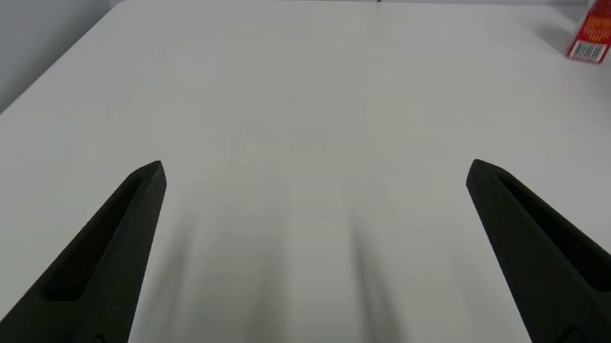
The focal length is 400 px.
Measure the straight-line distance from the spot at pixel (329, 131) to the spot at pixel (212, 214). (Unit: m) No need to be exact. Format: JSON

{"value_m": 0.13}

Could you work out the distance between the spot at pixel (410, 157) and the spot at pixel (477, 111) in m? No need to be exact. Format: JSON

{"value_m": 0.10}

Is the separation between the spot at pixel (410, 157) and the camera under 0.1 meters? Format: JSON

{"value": false}

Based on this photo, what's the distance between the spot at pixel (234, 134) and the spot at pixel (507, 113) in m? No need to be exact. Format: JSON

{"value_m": 0.24}

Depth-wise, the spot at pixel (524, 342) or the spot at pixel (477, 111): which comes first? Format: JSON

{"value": "spot at pixel (524, 342)"}

